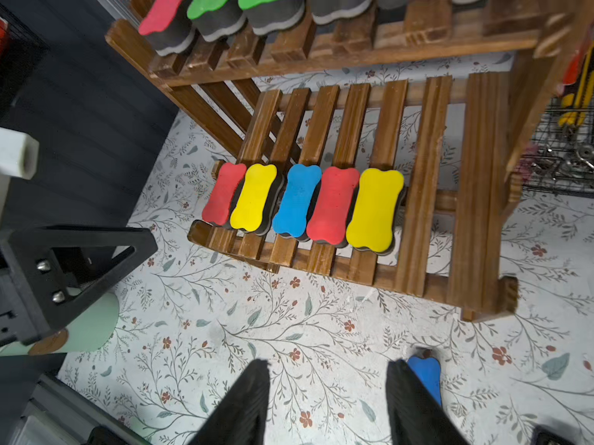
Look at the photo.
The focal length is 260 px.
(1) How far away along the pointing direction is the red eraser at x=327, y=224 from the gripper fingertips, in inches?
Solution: Close to 5.9 inches.
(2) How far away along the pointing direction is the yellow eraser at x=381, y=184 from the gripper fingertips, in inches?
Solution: Close to 6.4 inches.
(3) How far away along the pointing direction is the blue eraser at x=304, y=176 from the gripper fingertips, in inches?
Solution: Close to 7.7 inches.
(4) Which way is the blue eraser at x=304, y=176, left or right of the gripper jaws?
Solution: I'd say left.
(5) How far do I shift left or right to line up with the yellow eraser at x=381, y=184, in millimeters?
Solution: From here, 44 millimeters to the right.
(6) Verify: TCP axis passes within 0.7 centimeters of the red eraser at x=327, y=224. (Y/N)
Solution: N.
